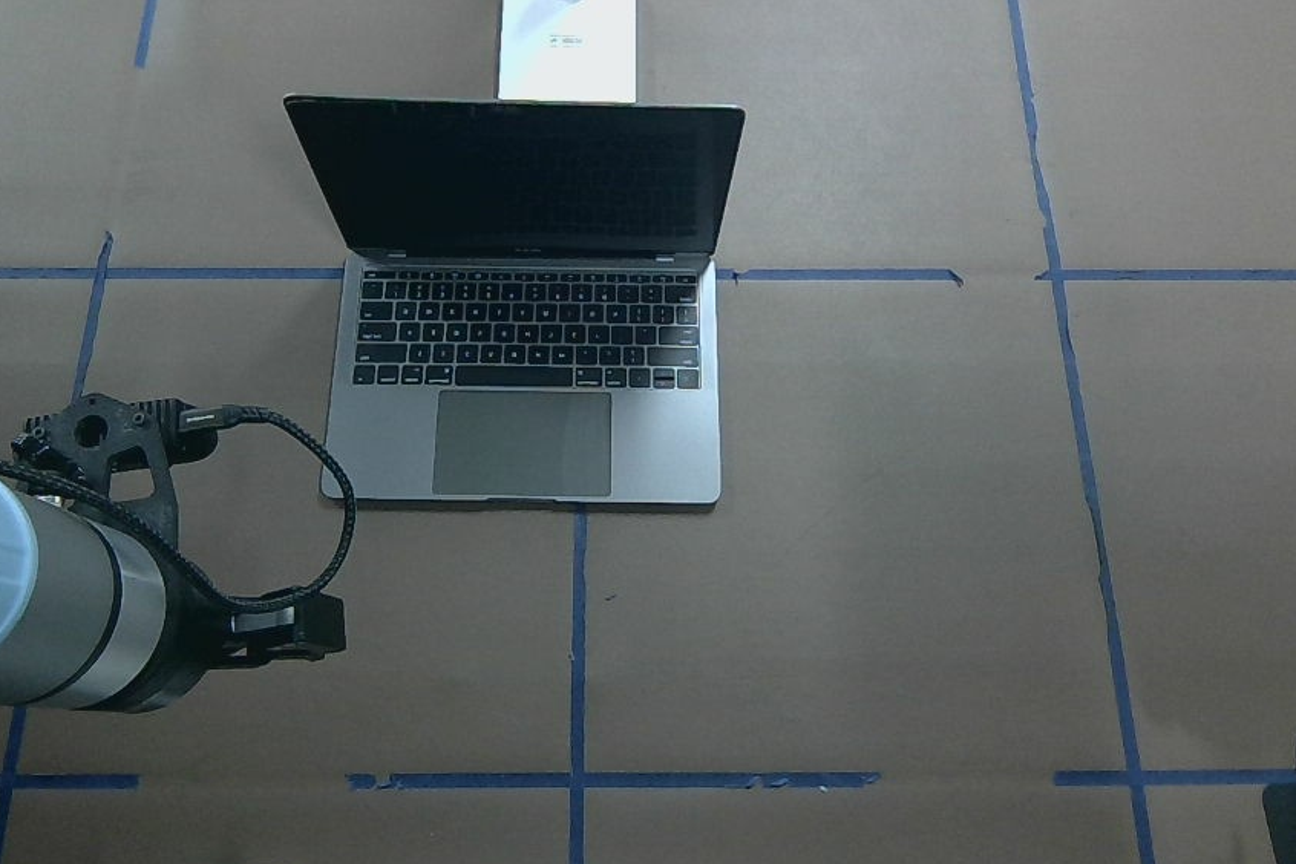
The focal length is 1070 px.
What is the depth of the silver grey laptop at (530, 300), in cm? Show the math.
Opposite edges: (340, 300), (719, 300)
Real size ≈ 31.3 cm
Size in pixels = 719 - 340 = 379 px
Distance from the camera = focal length · real size / size in pixels = 1070 · 31.3 / 379 = 88.4 cm
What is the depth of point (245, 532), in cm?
81.9
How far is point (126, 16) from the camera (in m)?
0.99
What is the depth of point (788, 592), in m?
0.80
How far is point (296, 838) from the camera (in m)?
0.74
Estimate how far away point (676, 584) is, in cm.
80.7
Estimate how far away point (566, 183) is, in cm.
91.9
